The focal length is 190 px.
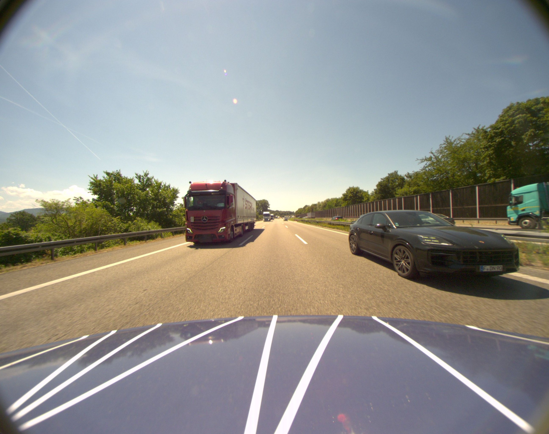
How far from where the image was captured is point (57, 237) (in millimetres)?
11524

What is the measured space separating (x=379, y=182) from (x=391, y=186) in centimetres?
335

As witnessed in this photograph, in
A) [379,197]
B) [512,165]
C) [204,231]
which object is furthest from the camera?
[379,197]

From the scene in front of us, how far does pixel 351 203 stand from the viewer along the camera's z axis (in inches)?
2996

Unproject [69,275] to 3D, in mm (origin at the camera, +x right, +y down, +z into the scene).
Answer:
(-6665, 1827, 6245)

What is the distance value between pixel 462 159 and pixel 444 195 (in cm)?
640

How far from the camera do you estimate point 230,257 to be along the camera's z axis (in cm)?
828

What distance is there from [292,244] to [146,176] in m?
21.9

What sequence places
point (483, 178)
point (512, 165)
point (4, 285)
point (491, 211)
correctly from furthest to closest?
1. point (483, 178)
2. point (491, 211)
3. point (512, 165)
4. point (4, 285)

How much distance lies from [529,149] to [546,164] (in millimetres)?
2121

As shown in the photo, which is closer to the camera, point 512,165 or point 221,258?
point 221,258

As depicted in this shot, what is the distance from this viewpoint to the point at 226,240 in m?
11.1

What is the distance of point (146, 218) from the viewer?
23925 mm

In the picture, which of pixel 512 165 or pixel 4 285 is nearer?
pixel 4 285

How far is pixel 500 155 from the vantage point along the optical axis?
22803mm

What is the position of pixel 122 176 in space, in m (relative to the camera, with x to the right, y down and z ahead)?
(-18.46, -5.13, 23.18)

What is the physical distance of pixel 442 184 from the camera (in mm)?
33228

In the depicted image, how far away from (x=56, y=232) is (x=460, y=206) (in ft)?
152

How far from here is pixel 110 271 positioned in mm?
6572

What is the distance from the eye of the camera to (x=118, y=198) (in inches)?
827

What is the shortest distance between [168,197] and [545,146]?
41.8m

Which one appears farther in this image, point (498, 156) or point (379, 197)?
point (379, 197)

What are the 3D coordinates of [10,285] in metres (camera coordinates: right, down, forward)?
(-7.43, 1.87, 5.41)
